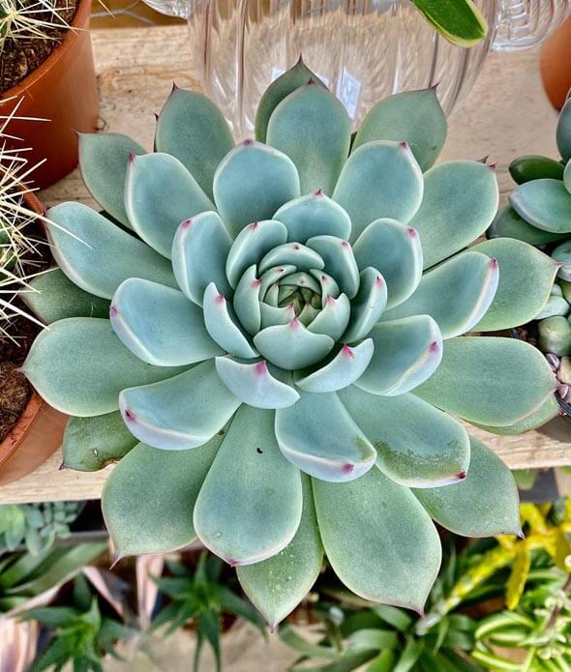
Planning a pinch grasp on the powdery blue-green leaf at (250, 493): how wide is it? Use a full sentence. In reality, the powdery blue-green leaf at (250, 493) is 3.5 centimetres wide.
Does the pale green succulent leaf at (86, 367) measure less than 8 centimetres from side to side? Reply YES or NO. YES.
Is the breadth of the echeveria rosette at (290, 341) smaller than 9 centimetres? Reply YES or NO. NO.
Please compute the straight-line distance between the echeveria rosette at (290, 341) and the powdery blue-green leaf at (250, 493). Use a full sentence. The actual distance between the echeveria rosette at (290, 341) and the powdery blue-green leaf at (250, 493) is close to 5.6 centimetres.
At what distance from the camera does the powdery blue-green leaf at (250, 493) appear? Use a full sentence. The range from the camera to the powdery blue-green leaf at (250, 493) is 38.2 centimetres.
